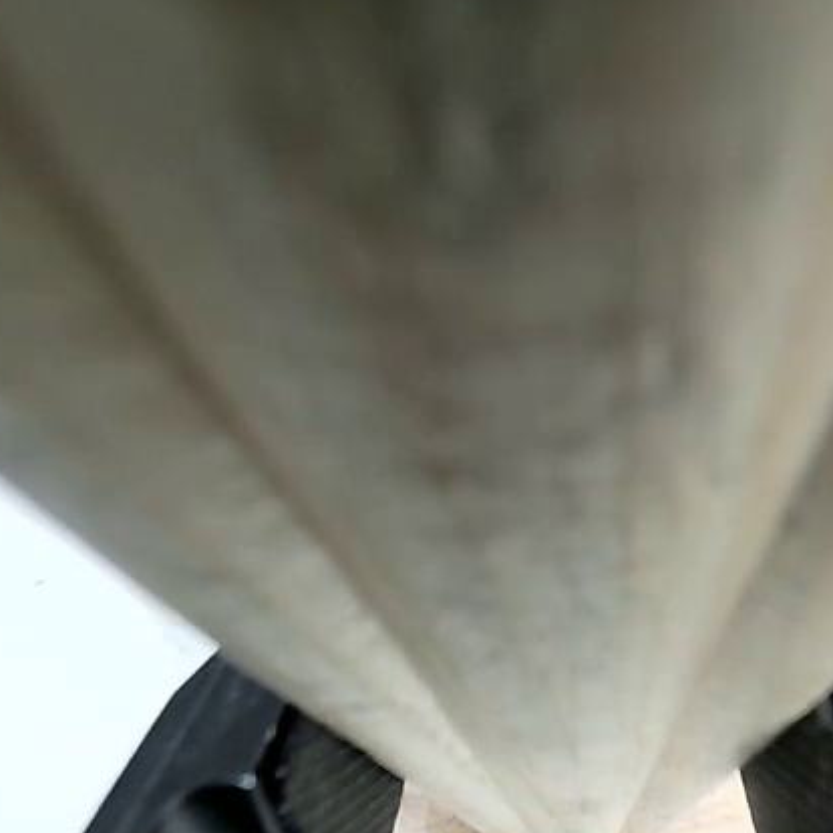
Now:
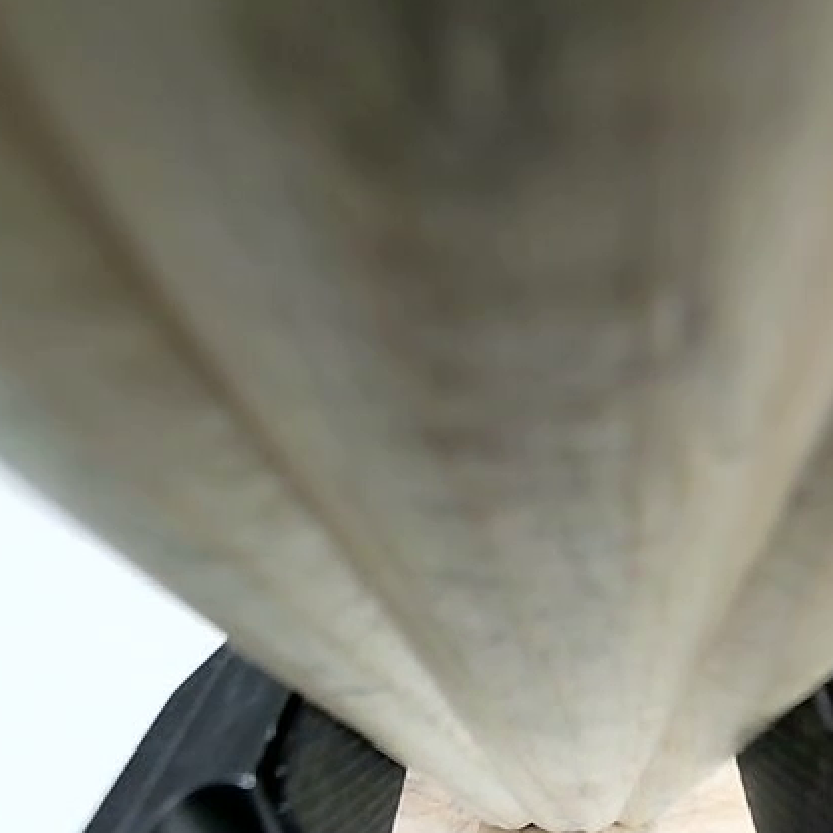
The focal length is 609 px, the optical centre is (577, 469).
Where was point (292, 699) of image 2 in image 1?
on the gripper
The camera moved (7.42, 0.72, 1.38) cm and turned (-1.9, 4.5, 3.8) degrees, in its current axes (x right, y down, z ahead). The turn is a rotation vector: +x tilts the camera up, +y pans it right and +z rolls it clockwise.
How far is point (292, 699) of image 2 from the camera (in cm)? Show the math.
In image 1: it moves with the camera, so can't triangulate
Estimated depth ≈ 6.1 cm
